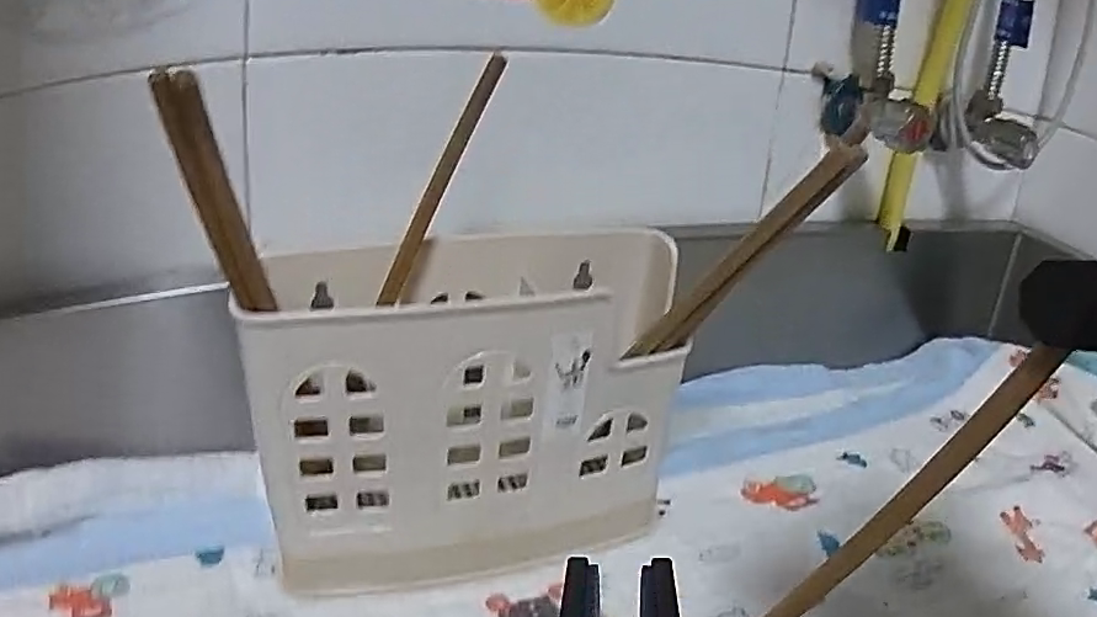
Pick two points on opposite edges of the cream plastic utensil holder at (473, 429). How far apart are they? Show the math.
True size ≈ 15.5 cm
Edges: (449, 238), (485, 573)
Apparent size = √((485 - 449)² + (573 - 238)²) = 337 px
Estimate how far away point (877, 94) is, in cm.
46.2
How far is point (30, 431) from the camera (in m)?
0.31
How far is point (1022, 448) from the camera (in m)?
0.50
